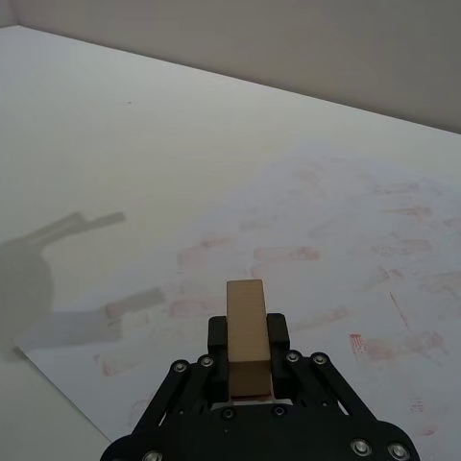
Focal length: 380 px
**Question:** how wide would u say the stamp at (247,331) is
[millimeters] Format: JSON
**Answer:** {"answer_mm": 18}

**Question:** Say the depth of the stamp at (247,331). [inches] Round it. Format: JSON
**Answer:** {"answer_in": 7}

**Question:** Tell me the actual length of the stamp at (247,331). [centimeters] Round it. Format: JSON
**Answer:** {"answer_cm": 5}

